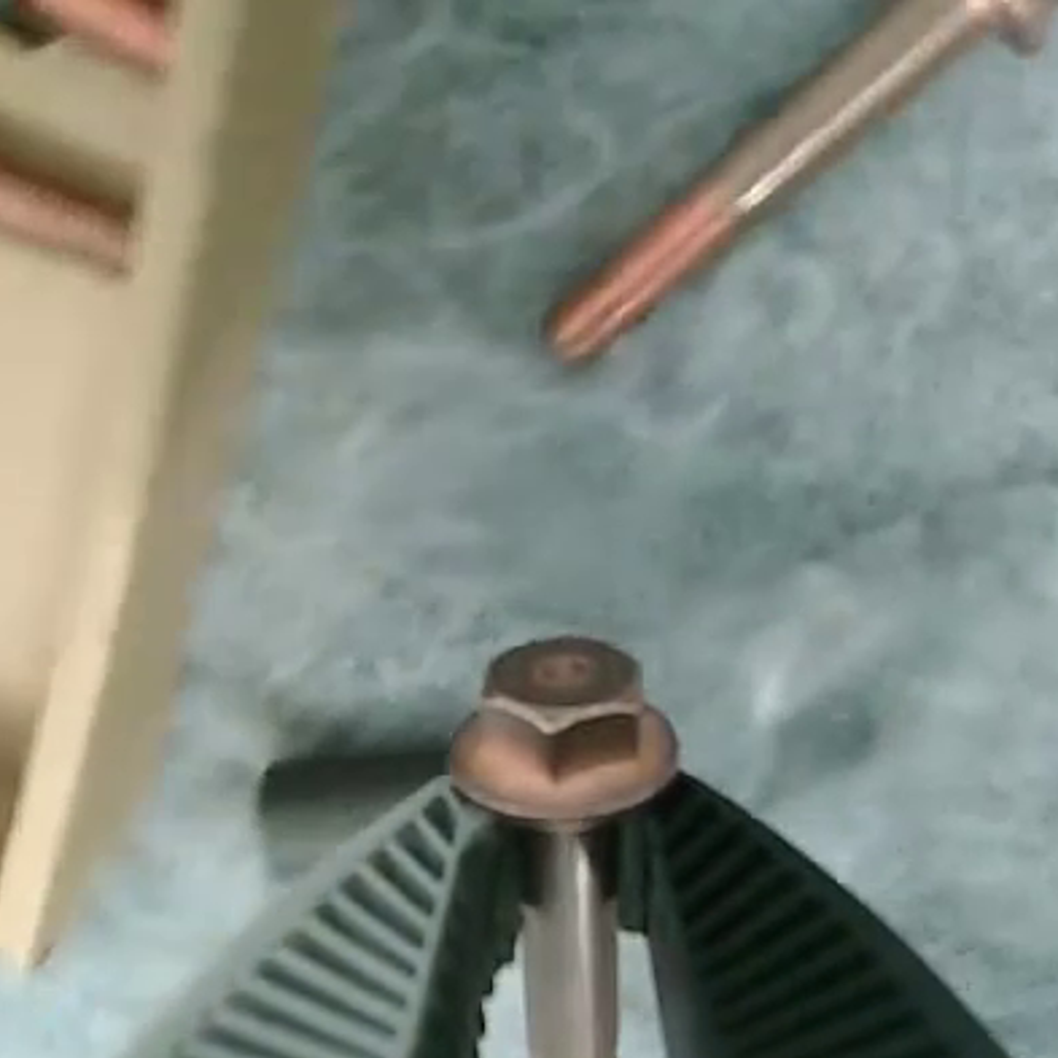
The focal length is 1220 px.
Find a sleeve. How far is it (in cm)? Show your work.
Pixel: (321, 792)
Edges: (263, 833), (403, 737)
Size in pixels = √((403 − 263)² + (833 − 737)²) = 170 px
Actual size ≈ 2.4 cm
Depth = focal length × actual size ÷ size in pixels = 1220 × 2.4 ÷ 170 = 17.2 cm
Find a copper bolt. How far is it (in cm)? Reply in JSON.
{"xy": [569, 943], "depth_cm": 12.2}
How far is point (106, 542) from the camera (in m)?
0.135
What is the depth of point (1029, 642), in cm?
17.5
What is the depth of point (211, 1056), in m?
0.088
